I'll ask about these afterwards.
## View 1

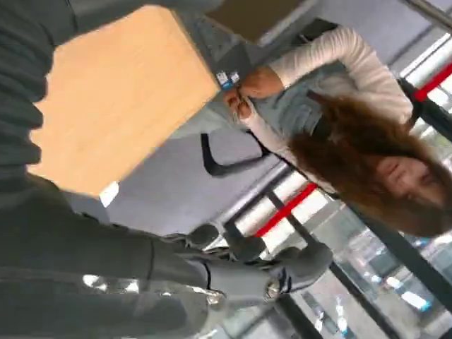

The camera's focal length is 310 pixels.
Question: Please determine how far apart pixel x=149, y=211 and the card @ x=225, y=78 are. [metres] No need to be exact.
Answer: 2.2 m

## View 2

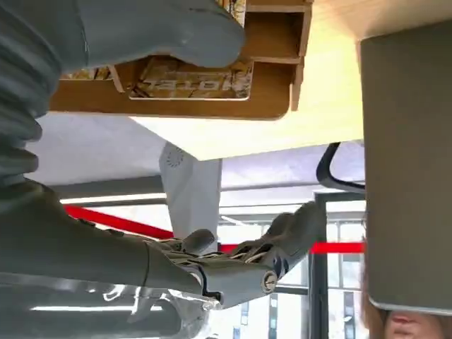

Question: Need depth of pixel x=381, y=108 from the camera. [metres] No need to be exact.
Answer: 0.2 m

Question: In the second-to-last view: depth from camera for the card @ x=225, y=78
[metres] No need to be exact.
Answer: 0.6 m

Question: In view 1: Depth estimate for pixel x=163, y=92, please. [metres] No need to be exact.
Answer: 0.6 m

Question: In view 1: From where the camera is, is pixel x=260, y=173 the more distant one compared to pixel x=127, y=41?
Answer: Yes

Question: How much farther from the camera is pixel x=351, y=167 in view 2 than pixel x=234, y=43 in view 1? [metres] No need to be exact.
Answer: 2.4 m

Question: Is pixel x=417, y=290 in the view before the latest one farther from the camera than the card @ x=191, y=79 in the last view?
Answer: Yes

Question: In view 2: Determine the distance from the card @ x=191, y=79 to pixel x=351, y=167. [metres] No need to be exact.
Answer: 3.1 m

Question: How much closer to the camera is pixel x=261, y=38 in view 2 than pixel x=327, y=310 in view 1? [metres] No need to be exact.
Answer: 3.0 m

